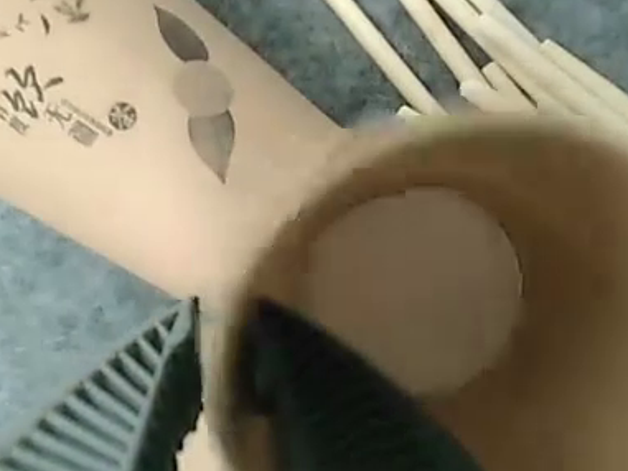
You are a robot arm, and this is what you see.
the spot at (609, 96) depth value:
193 mm.
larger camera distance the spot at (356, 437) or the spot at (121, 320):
The spot at (121, 320).
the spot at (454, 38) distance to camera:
197 mm.
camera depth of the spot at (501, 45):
193 mm.
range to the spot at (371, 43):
201 mm.
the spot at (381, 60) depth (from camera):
201 mm.
